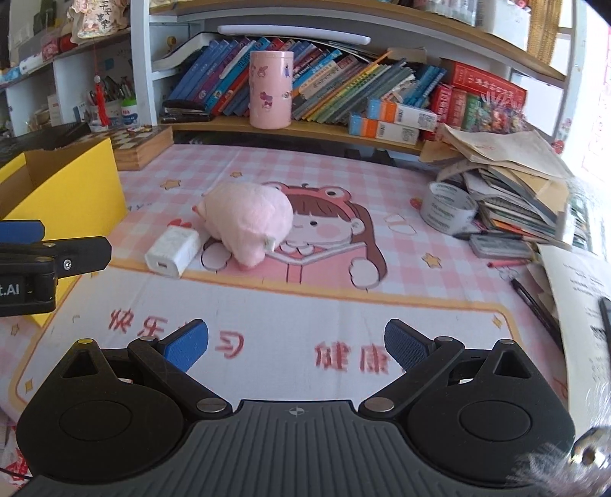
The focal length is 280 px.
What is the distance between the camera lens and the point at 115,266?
0.925 feet

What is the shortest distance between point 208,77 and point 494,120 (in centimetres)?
63.7

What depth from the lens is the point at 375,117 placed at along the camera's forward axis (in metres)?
0.507

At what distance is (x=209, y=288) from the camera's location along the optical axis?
27.0 centimetres

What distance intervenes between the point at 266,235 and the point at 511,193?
0.389 metres

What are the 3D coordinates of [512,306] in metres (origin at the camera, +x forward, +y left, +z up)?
(0.266, -0.263, -0.064)

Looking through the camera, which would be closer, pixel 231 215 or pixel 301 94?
pixel 231 215

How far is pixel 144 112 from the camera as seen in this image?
0.526 m

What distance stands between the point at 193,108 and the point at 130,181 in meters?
0.249

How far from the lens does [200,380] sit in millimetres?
198

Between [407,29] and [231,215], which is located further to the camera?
[407,29]

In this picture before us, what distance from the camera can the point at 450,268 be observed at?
312 millimetres

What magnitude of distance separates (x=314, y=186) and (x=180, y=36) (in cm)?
62.6

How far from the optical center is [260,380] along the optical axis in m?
0.204

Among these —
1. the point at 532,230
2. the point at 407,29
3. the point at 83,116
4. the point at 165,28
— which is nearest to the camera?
the point at 532,230

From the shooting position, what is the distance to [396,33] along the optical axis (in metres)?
0.492

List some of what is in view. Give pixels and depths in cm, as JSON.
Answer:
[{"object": "grey tape roll", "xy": [449, 211], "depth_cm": 34.6}]

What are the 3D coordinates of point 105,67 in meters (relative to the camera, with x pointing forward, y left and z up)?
(0.692, 0.683, 0.671)
